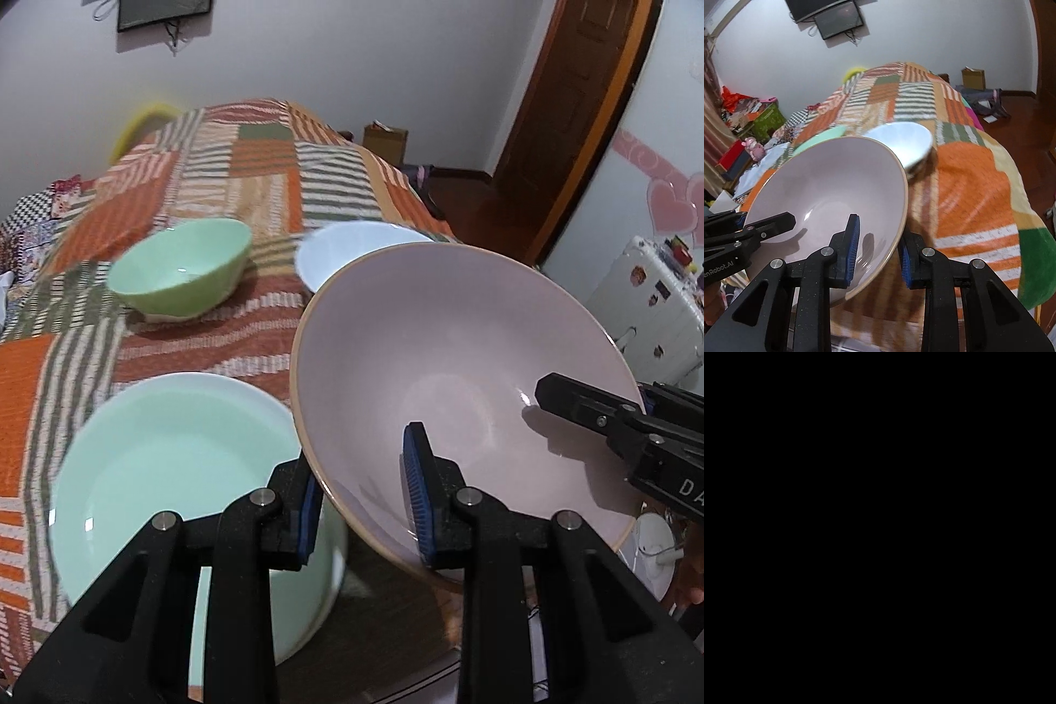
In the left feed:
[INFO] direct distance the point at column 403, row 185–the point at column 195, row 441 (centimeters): 56.7
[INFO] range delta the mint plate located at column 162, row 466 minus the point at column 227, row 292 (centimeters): -9.2
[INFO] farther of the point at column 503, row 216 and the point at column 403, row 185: point at column 503, row 216
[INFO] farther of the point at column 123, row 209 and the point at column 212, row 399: point at column 123, row 209
